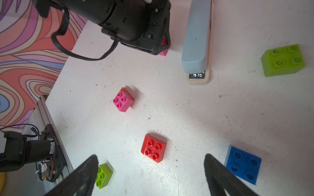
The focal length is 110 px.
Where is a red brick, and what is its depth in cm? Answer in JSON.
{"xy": [154, 148], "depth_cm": 20.4}
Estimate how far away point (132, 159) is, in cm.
23.9
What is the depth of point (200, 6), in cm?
18.8
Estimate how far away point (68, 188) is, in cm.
6.3
